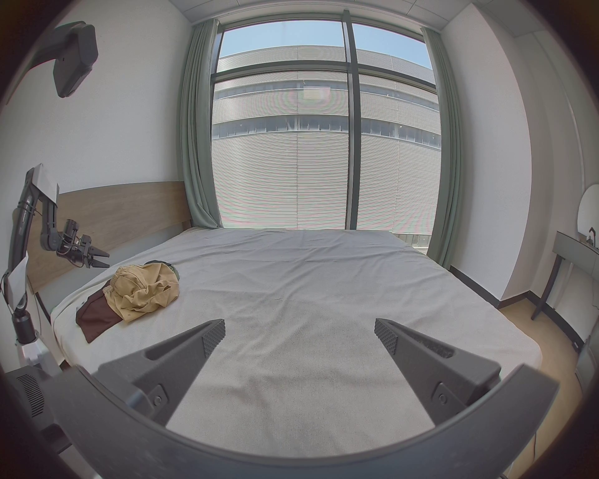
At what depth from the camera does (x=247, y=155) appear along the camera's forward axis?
4.536ft

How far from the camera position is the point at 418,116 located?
1.11m

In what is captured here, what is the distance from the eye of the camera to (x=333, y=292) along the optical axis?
563 millimetres

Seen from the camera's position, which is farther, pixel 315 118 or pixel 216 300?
pixel 315 118

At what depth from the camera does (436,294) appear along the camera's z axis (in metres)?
0.49

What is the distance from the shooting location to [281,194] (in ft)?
4.92

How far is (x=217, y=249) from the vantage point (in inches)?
37.75

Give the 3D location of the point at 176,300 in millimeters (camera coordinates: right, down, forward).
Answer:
(-452, 223, 487)

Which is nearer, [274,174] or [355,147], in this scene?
[355,147]

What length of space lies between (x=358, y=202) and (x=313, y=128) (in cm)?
81.8

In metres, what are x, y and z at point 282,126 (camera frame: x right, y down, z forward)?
(-0.154, -1.055, 1.313)

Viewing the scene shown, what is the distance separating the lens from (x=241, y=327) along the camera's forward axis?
1.337ft

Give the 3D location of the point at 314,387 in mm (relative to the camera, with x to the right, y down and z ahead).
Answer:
(31, 296, 251)

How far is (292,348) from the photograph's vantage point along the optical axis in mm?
348

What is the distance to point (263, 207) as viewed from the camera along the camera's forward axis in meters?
1.53

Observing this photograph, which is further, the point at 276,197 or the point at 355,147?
the point at 276,197

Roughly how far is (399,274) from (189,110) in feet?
6.78

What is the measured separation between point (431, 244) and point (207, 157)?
2341 mm

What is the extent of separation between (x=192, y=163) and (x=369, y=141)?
161.2 centimetres

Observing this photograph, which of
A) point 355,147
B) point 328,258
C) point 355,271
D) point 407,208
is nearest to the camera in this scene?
point 355,271

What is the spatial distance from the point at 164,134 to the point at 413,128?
7.666 ft

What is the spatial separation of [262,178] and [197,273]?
3.538 ft

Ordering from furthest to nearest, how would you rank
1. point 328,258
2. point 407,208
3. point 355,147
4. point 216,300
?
point 407,208 → point 355,147 → point 328,258 → point 216,300
